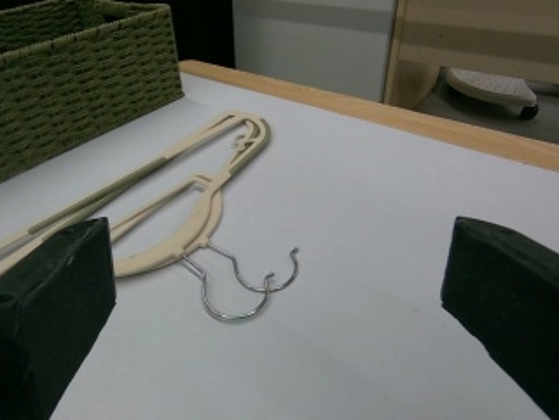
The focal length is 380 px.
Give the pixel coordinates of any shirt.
not found
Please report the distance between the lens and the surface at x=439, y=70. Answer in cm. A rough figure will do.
191 cm
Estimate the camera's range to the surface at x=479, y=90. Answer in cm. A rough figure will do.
169 cm
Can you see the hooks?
yes
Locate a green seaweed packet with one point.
not in view
